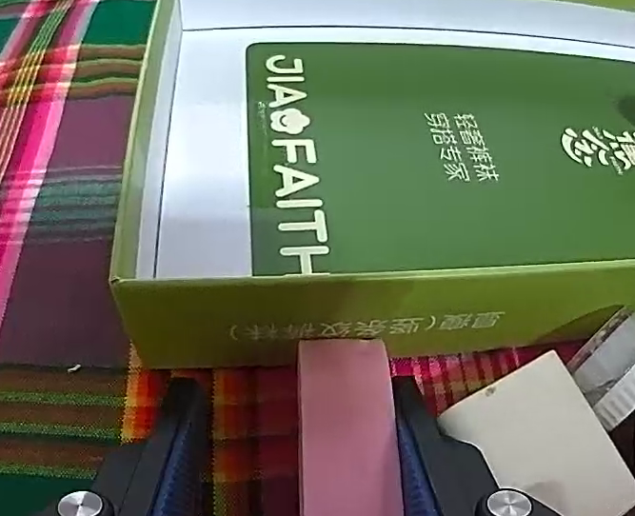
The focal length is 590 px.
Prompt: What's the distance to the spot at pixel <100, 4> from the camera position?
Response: It's 22.5 centimeters away.

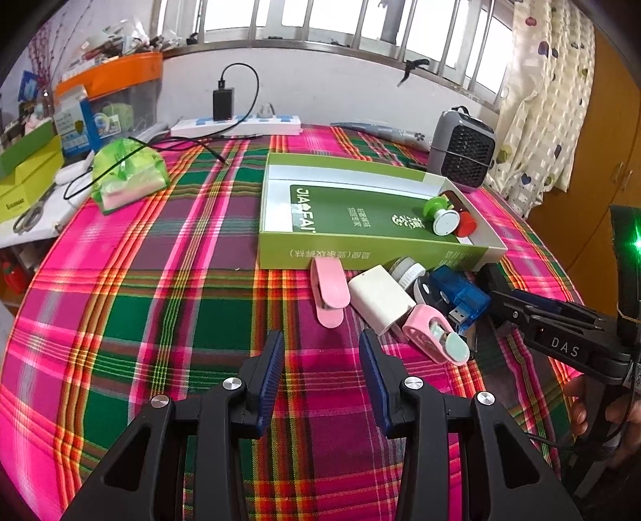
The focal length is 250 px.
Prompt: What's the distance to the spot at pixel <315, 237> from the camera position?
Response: It's 16.1 centimeters away.

